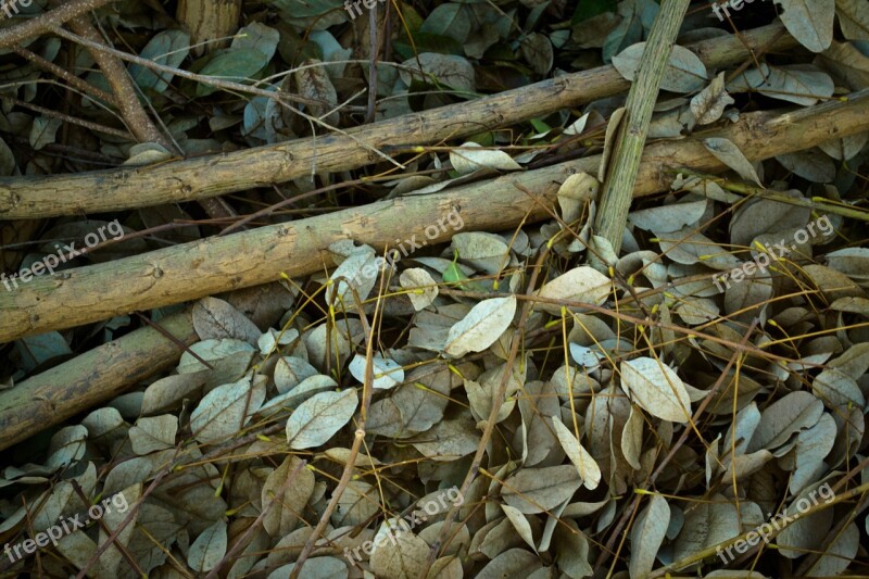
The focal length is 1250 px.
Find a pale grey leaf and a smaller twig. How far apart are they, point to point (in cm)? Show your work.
Pale grey leaf: pixel (320, 418), depth ≈ 99.9 cm
Smaller twig: pixel (230, 86), depth ≈ 104.8 cm
Offset in the image plane ≈ 28.5 cm
Depth offset = 104.8 − 99.9 = 4.9 cm
Distance = √(offset in the image plane² + depth offset²) = √(28.5² + 4.9²) = 28.9 cm
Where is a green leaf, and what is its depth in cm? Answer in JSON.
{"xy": [231, 67], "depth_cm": 117.1}
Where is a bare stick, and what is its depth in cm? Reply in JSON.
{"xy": [121, 87], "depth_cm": 112.0}
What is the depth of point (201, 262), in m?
1.07
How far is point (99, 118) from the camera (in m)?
1.19
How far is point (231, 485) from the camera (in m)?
1.04
